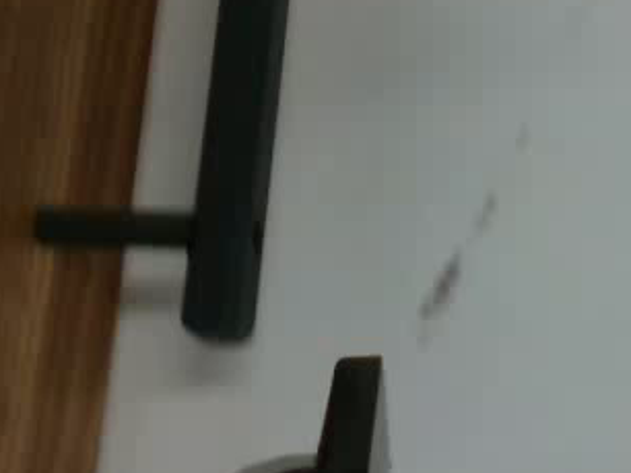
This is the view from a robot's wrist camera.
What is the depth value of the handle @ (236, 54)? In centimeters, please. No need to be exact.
32

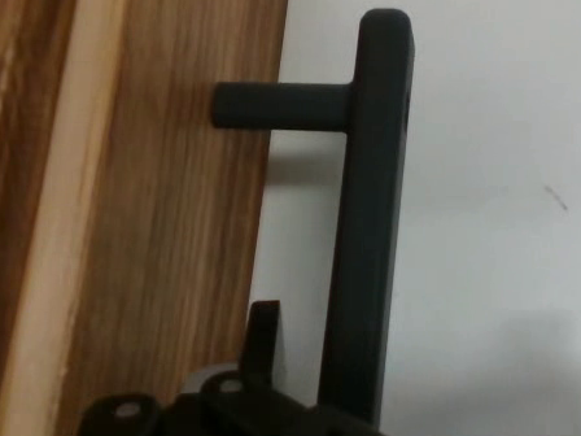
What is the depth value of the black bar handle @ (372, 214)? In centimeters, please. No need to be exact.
19

